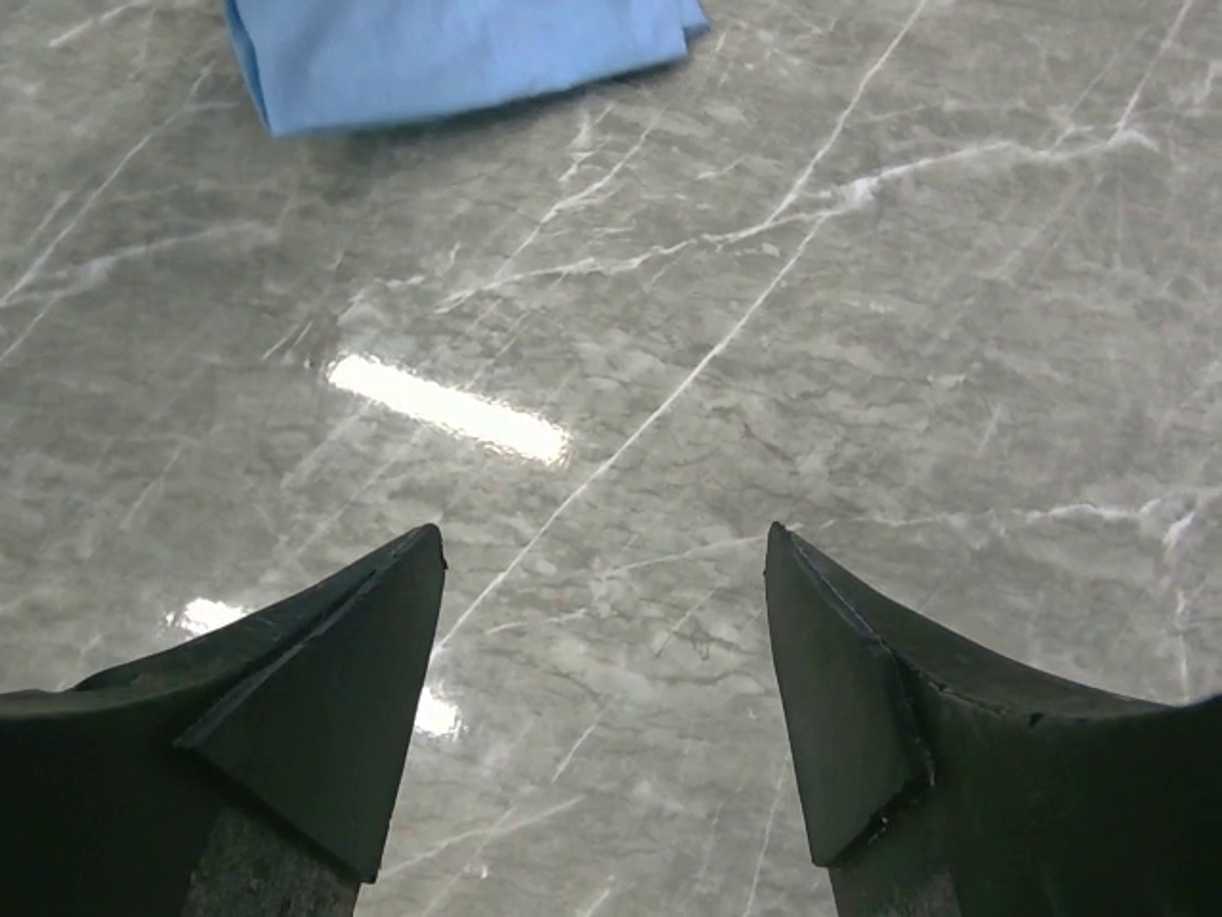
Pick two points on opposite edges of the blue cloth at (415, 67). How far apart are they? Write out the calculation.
True size ≈ 18.8 cm
Edge pixels: (241, 67), (648, 67)
Size in the image = 648 − 241 = 407 px
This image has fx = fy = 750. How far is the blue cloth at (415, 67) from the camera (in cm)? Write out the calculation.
Depth = focal length × true size ÷ size in the image = 750 × 18.8 ÷ 407 = 34.6 cm
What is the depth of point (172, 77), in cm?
38.7
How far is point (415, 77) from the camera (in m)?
0.347
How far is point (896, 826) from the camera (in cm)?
7.9
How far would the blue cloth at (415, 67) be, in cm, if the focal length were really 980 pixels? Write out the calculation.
Depth = focal length × true size ÷ size in the image = 980 × 18.8 ÷ 407 = 45.3 cm
